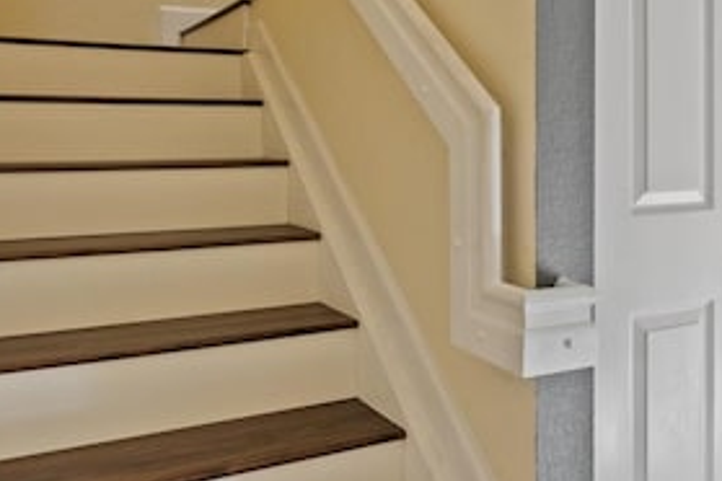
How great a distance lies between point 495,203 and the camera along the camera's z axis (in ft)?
4.89

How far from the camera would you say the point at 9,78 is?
2758 mm

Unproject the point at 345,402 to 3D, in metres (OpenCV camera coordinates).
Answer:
(-0.03, 0.36, 2.03)

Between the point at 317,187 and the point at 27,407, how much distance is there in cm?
83

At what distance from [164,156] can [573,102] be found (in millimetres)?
1477

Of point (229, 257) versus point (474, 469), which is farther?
point (229, 257)

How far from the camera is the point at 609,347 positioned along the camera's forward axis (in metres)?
1.61

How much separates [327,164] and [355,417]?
657mm

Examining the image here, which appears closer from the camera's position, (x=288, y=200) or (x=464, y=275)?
(x=464, y=275)

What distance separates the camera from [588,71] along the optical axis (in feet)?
4.94

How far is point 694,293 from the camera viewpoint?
169cm

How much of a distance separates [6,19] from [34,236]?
5.55ft

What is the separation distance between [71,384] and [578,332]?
39.9 inches

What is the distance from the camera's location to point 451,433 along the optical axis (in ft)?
5.63

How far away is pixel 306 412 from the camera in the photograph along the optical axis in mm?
1972

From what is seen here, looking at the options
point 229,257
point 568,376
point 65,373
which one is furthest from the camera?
point 229,257

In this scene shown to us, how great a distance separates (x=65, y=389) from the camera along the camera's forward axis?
1.84 meters

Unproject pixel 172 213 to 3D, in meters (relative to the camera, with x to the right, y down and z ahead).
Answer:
(-0.49, -0.08, 2.40)

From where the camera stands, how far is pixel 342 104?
2.15 m

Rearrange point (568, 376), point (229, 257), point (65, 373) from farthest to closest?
point (229, 257), point (65, 373), point (568, 376)

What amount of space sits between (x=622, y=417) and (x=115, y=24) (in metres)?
2.95

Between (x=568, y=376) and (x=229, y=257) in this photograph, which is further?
(x=229, y=257)

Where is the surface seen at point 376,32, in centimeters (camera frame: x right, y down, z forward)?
(3, -43, 176)
